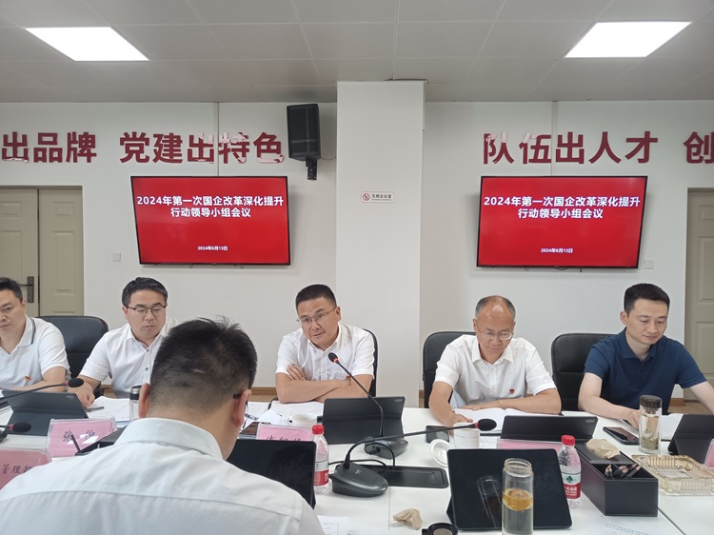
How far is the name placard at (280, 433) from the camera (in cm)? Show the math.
Edge pixels: (256, 431), (312, 434)
Real size ≈ 17.4 cm
Size in the image = √((312 − 256)² + (434 − 431)²) = 56 px
Focal length ≈ 540 px
Distance from the camera = focal length × real size ÷ size in the image = 540 × 17.4 ÷ 56 = 167.8 cm
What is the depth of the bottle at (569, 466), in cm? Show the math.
Edge pixels: (565, 434), (577, 506)
Real size ≈ 19.2 cm
Size in the image = √((577 − 565)² + (506 − 434)²) = 73 px
Distance from the camera = focal length × real size ÷ size in the image = 540 × 19.2 ÷ 73 = 142.0 cm
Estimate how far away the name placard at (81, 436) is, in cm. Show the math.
Edge pixels: (48, 432), (115, 429)
Real size ≈ 21.5 cm
Size in the image = √((115 − 48)² + (432 − 429)²) = 67 px
Distance from the camera = focal length × real size ÷ size in the image = 540 × 21.5 ÷ 67 = 173.3 cm
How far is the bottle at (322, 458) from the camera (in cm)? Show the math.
Edge pixels: (320, 424), (322, 493)
Real size ≈ 19.3 cm
Size in the image = √((322 − 320)² + (493 − 424)²) = 69 px
Distance from the camera = focal length × real size ÷ size in the image = 540 × 19.3 ÷ 69 = 151.0 cm
